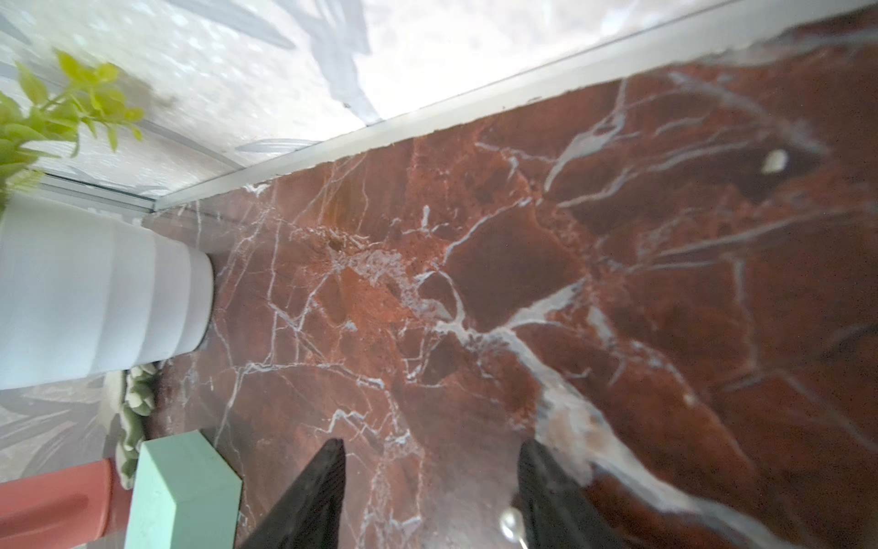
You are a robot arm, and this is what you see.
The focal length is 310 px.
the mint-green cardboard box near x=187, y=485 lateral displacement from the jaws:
Left by 15.1cm
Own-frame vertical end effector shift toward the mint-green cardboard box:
Down
